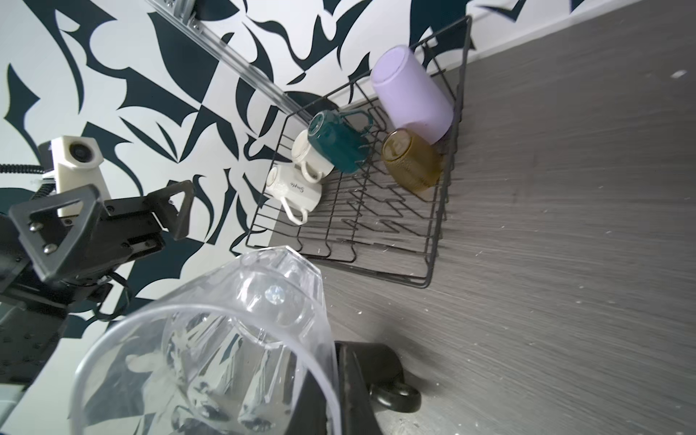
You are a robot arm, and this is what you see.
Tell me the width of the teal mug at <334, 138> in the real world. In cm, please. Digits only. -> 11.7
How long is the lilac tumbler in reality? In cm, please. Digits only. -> 13.8
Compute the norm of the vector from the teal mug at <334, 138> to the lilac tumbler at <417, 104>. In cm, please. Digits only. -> 15.6
